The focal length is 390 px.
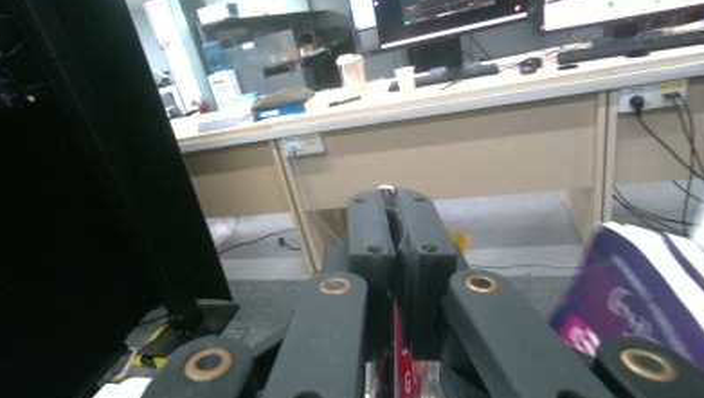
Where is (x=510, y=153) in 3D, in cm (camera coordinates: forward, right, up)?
(136.3, 55.2, 15.7)

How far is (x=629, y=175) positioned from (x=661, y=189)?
1.770 feet

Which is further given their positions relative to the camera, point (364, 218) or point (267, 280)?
point (267, 280)

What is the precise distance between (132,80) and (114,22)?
0.16 m

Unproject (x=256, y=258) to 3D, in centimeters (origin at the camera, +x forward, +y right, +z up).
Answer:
(204.1, -49.6, -30.9)

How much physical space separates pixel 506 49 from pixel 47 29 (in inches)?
66.63

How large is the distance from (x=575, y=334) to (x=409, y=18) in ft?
5.25

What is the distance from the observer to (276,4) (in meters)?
3.64

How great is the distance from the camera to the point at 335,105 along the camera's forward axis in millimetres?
1527

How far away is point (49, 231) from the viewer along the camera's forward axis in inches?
47.56

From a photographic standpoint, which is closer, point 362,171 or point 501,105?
point 501,105

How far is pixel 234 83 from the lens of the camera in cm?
453.2

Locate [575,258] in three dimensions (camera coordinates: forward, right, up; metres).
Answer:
(1.525, 0.872, -0.232)

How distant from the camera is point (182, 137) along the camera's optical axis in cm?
162.5

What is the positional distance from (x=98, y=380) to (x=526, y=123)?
5.583 feet

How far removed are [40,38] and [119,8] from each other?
23.8 centimetres

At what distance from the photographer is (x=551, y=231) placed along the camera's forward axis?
171.8 centimetres

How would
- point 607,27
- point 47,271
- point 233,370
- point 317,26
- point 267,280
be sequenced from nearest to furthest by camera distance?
point 233,370
point 47,271
point 607,27
point 267,280
point 317,26

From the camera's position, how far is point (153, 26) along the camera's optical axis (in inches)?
166.15

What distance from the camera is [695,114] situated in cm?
117.0

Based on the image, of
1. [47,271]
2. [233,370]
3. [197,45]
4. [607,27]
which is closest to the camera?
[233,370]

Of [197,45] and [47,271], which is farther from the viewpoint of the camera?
[197,45]

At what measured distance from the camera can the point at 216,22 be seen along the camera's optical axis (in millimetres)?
4326
